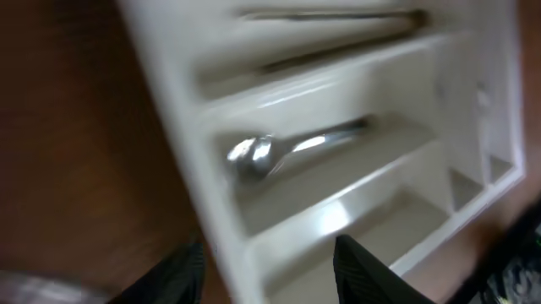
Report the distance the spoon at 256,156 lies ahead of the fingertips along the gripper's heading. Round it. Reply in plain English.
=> Depth-wise, along the approach, the spoon at 256,156 lies in front of the fingers by 15 cm.
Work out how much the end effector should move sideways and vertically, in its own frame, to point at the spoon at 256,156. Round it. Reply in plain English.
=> The sideways and vertical offset from the gripper's axis to the spoon at 256,156 is 1 cm left and 4 cm down.
